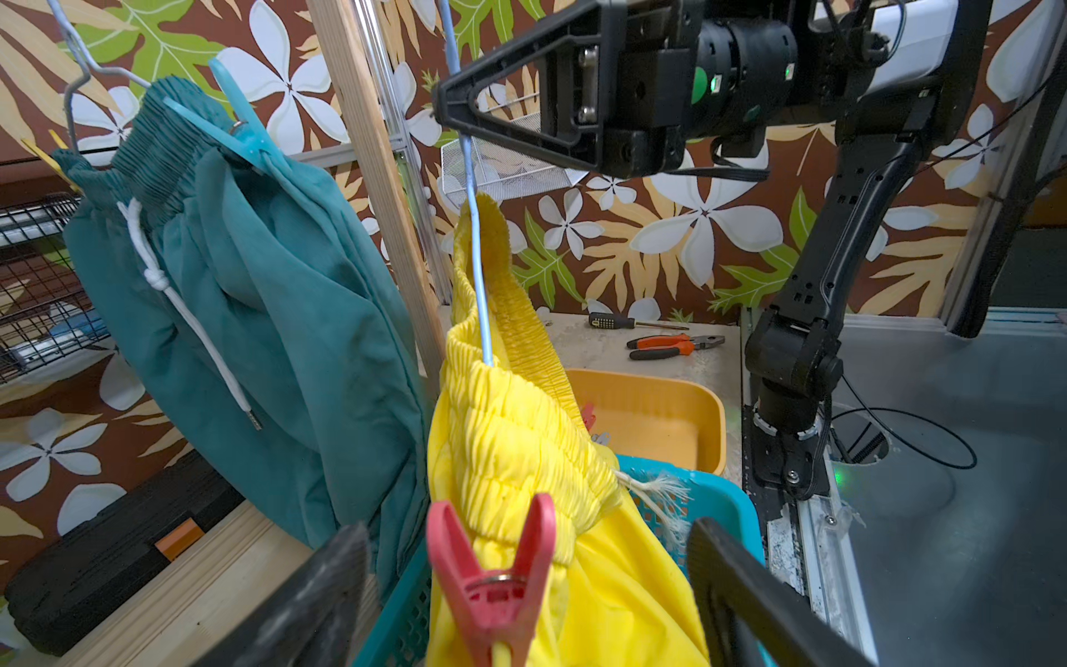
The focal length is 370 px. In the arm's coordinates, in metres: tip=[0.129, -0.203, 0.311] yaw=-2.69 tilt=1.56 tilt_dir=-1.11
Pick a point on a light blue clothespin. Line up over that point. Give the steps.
Light blue clothespin: pixel (250, 142)
Going straight down, the gripper lands at: (531, 542)
Offset right in the image: about -0.128 m
Offset up in the image: about 0.146 m
Image right, in the arm's axes = (cos(yaw), sin(yaw)) = (cos(-2.69), sin(-2.69)) = (-0.900, -0.436)
Image up, in the arm's axes = (-sin(yaw), cos(yaw)) = (0.436, -0.900)
Move = offset right * image right + offset up * image up = -0.128 * (-0.900, -0.436) + 0.146 * (0.436, -0.900) = (0.179, -0.076) m
Goal = tip + move = (0.129, -0.203) + (0.179, -0.076) = (0.308, -0.279) m
Distance to move = sqrt(0.179^2 + (-0.076)^2) = 0.194 m
Lined up before the move (within 0.02 m)? 0.194 >= 0.02, so no
